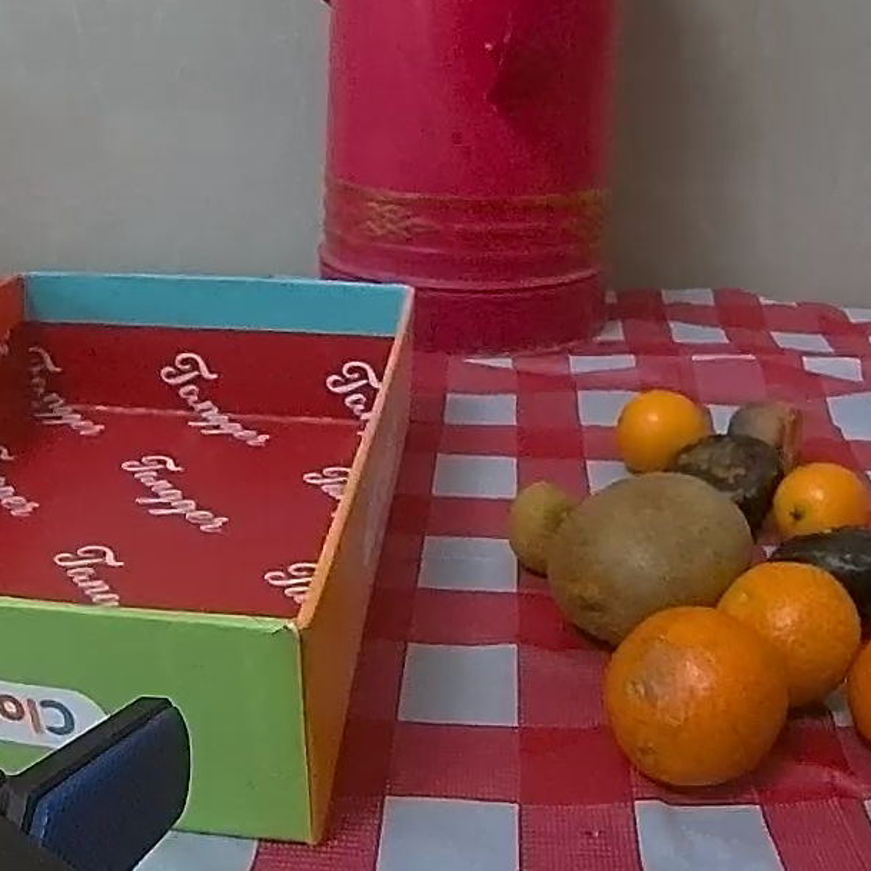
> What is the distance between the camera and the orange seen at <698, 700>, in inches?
8.9 inches
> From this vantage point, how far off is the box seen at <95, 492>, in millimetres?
352 millimetres
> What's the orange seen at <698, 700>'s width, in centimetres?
4.1 centimetres
